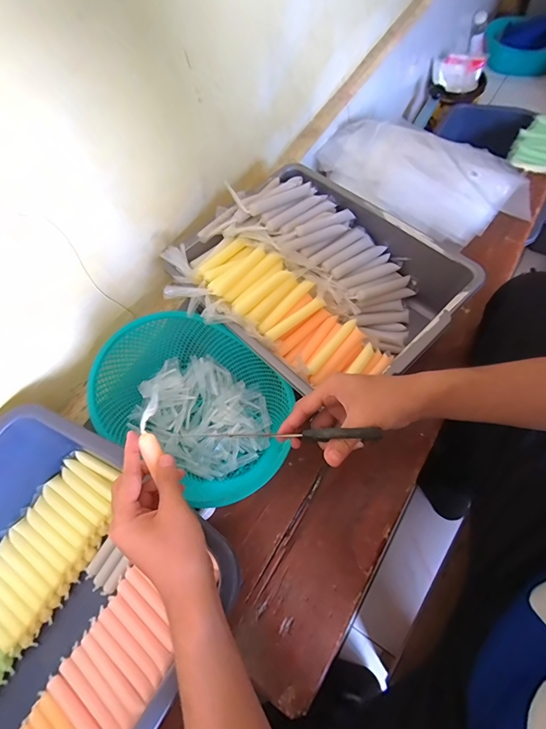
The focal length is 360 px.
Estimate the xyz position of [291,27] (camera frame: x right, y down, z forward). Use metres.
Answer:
(0.034, -0.615, 0.663)

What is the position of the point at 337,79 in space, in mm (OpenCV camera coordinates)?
(153, -680, 865)

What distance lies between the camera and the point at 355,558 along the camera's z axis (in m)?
0.48

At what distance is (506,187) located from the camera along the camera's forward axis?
70.1 cm

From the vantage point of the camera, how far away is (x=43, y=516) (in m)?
0.52

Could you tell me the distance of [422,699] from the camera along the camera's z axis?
447 mm

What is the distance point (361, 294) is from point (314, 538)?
36.1 cm

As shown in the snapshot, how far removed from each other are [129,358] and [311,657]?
474mm

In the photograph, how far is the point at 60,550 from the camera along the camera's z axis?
495mm

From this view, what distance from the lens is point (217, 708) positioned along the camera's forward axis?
0.27m

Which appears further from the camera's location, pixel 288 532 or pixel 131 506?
pixel 288 532

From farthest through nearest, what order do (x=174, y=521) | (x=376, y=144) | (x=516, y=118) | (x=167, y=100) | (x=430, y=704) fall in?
(x=516, y=118)
(x=376, y=144)
(x=167, y=100)
(x=430, y=704)
(x=174, y=521)

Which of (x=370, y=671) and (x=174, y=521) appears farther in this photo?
(x=370, y=671)

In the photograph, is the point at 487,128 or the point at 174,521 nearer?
the point at 174,521

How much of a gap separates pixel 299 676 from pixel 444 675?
0.612 feet

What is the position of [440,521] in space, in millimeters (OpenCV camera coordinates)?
(338, 315, 731)

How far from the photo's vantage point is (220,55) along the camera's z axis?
558mm

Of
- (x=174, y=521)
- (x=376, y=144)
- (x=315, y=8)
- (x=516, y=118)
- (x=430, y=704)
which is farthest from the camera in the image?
(x=516, y=118)

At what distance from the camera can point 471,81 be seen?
1221 mm

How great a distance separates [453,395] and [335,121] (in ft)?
2.64

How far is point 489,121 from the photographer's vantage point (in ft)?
3.91

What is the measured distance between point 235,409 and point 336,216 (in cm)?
35.0

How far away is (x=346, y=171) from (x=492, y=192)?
28.7 cm
